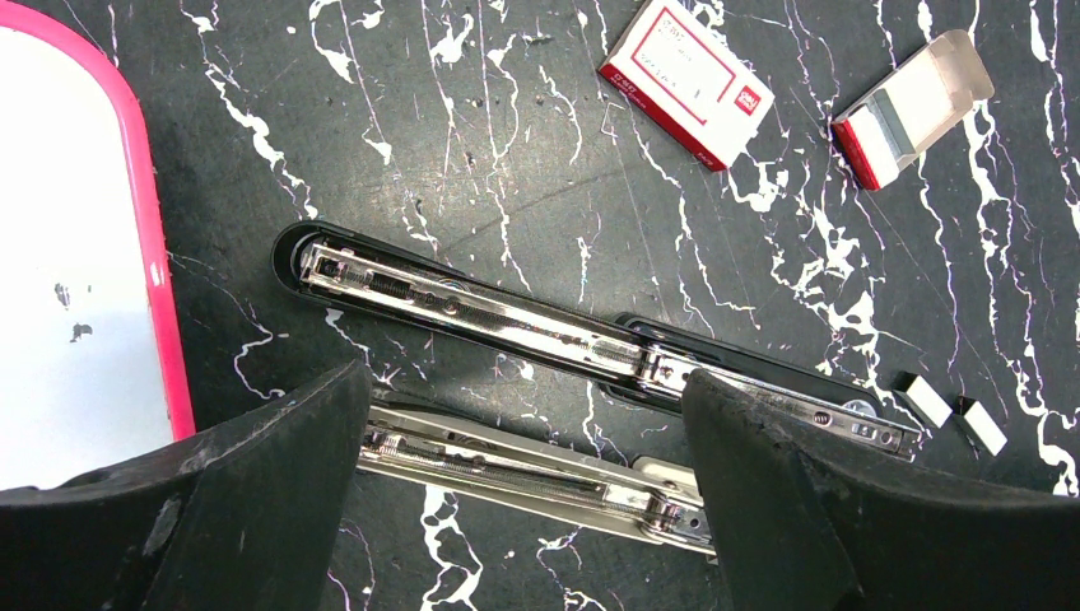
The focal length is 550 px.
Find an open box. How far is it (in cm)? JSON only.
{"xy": [911, 107], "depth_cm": 25.9}
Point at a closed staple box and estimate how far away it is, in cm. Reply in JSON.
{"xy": [689, 79], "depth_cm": 22.5}
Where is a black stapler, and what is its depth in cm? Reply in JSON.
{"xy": [573, 336], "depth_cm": 20.9}
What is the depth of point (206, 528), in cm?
7.6
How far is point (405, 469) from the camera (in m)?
0.199
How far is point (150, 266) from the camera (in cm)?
14.7
